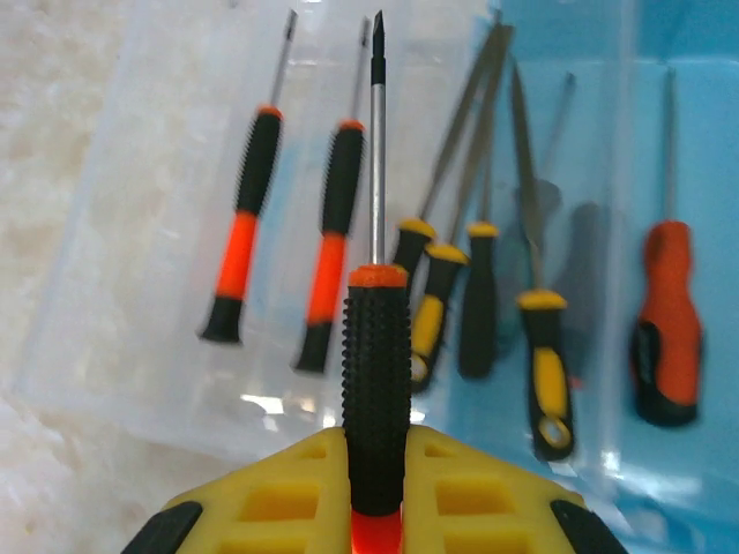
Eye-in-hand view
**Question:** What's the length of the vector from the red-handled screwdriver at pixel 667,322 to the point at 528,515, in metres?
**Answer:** Around 0.19 metres

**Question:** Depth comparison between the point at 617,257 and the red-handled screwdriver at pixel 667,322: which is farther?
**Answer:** The point at 617,257

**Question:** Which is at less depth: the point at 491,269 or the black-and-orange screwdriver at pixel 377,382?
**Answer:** The black-and-orange screwdriver at pixel 377,382

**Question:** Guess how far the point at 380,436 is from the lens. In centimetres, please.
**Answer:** Around 8 centimetres

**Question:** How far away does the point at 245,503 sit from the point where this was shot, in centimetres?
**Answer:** Around 7 centimetres

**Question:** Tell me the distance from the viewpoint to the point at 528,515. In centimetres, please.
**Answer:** Around 6 centimetres

